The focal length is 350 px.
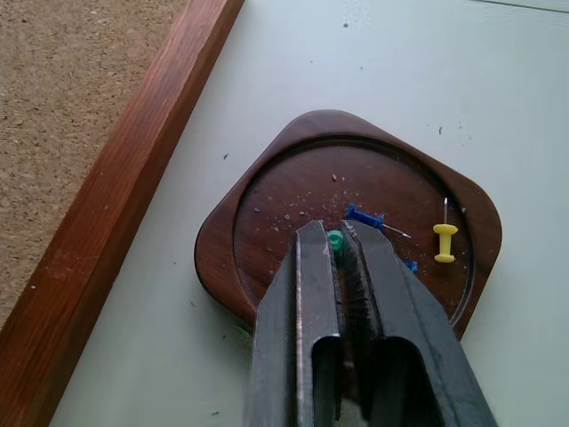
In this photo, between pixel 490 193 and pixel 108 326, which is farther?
pixel 490 193

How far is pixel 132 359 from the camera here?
11.2cm

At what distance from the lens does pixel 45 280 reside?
11.3 cm

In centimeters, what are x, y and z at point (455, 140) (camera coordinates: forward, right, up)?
(15.2, 7.7, 3.2)

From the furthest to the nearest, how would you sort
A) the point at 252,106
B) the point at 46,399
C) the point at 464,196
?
the point at 252,106 → the point at 464,196 → the point at 46,399

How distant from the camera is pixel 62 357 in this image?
0.353 ft

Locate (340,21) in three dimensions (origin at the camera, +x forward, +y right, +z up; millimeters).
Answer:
(180, 31, 99)

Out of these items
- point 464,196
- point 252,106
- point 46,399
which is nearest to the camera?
point 46,399

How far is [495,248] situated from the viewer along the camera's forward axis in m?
0.125

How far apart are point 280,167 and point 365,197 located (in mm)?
34

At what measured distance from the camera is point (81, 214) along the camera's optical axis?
0.404ft

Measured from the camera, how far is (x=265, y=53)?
16.6 cm

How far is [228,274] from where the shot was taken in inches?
4.39

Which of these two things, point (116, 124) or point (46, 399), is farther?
point (116, 124)

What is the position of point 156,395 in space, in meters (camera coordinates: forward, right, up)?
(0.109, -0.039, -0.057)

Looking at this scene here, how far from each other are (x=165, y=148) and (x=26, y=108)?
57mm

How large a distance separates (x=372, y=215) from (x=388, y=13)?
0.414ft

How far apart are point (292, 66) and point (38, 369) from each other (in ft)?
0.500

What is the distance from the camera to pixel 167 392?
109 mm

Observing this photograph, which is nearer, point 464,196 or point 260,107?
point 464,196

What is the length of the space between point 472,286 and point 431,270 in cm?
1.4

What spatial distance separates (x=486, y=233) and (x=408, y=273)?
0.074m

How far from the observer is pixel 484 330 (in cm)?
11.7
